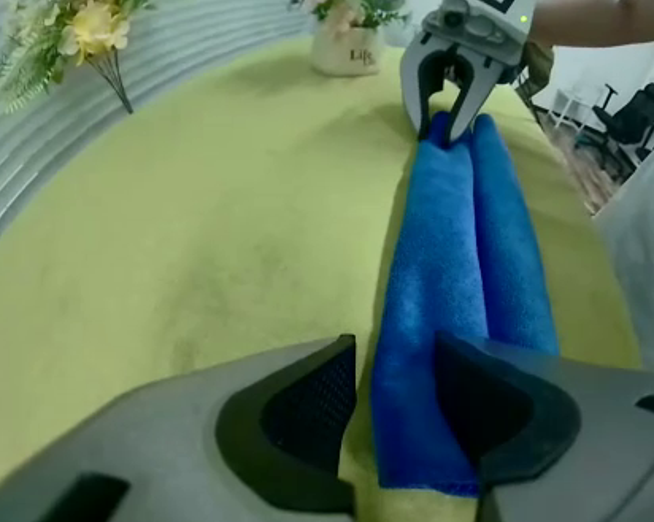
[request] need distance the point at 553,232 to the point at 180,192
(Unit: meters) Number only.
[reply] 0.306
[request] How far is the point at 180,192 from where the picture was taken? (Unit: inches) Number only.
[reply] 7.3
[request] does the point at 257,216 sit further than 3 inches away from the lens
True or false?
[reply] True.
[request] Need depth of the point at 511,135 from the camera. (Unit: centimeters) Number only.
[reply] 21.8
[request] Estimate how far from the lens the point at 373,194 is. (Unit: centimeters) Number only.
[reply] 17.2
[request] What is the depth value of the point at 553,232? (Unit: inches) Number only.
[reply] 5.5
